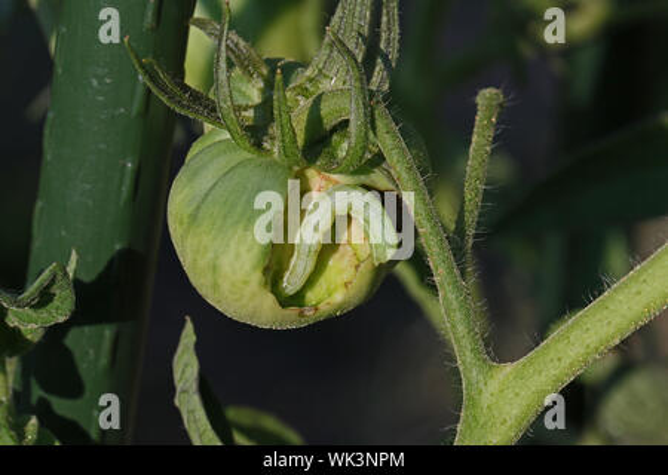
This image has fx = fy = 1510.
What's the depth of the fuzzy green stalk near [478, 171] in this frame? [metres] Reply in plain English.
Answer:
Along the camera's viewing axis, the fuzzy green stalk near [478, 171] is 0.287 metres out.
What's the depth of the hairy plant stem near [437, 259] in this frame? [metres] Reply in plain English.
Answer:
Along the camera's viewing axis, the hairy plant stem near [437, 259] is 0.274 metres out.
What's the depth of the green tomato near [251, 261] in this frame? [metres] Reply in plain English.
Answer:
Along the camera's viewing axis, the green tomato near [251, 261] is 0.277 metres out.
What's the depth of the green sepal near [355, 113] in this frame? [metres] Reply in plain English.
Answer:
Along the camera's viewing axis, the green sepal near [355, 113] is 0.266 metres out.
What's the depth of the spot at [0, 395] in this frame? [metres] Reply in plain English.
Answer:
Along the camera's viewing axis, the spot at [0, 395] is 0.298 metres out.
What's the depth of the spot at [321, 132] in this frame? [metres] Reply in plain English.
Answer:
Along the camera's viewing axis, the spot at [321, 132] is 0.280 metres out.
